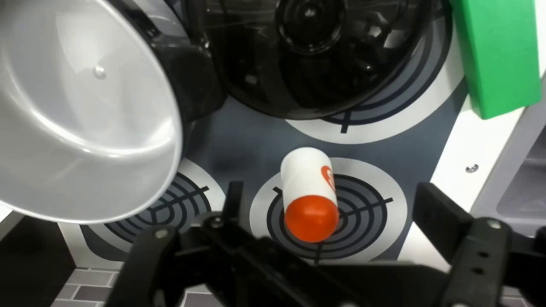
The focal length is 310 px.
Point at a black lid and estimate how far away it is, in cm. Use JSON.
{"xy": [311, 63], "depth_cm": 16.4}
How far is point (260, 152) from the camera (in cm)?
21.2
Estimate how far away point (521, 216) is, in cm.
23.5
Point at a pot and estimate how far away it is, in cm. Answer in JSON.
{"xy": [85, 120], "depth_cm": 19.8}
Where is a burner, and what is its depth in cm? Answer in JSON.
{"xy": [362, 224], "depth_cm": 24.6}
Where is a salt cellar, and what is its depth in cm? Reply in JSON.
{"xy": [310, 193], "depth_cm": 17.2}
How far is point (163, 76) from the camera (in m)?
0.120
